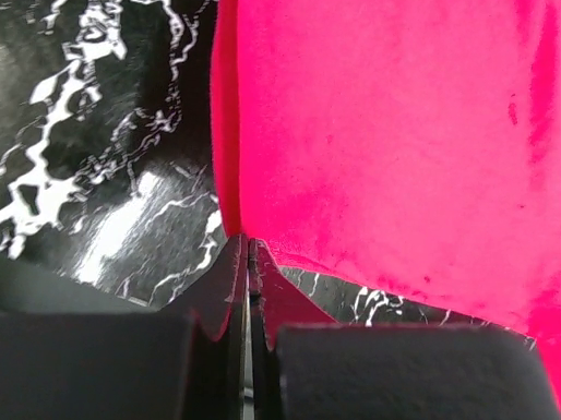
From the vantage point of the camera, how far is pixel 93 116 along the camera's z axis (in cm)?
21.1

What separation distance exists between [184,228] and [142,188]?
3.5 cm

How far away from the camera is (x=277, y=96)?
0.818ft

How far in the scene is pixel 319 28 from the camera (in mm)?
251

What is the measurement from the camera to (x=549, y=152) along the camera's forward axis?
36.8cm

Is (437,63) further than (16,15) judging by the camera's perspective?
Yes

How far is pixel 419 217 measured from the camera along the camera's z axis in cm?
32.9

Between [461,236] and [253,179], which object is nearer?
[253,179]

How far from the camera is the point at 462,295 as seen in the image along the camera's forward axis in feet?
1.21

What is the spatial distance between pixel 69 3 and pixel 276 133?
0.417ft

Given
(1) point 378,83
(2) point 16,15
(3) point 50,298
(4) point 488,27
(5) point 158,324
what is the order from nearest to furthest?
(5) point 158,324 < (2) point 16,15 < (3) point 50,298 < (1) point 378,83 < (4) point 488,27

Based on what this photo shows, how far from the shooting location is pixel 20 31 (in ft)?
0.61

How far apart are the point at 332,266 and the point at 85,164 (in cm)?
17.3

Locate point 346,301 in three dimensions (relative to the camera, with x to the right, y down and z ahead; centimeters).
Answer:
(4.9, 6.8, 32.3)

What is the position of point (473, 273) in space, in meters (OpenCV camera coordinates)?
(0.162, 0.053, 0.368)

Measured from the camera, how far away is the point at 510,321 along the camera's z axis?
39.8 cm

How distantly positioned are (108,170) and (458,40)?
252mm

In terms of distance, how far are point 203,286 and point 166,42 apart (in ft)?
0.55

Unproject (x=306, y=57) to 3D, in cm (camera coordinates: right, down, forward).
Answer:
(1.5, -9.1, 25.2)

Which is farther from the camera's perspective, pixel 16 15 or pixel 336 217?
pixel 336 217

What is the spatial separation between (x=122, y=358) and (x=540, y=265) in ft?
1.46

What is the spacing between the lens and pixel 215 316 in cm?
8.1

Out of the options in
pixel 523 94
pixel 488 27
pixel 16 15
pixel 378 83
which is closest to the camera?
pixel 16 15
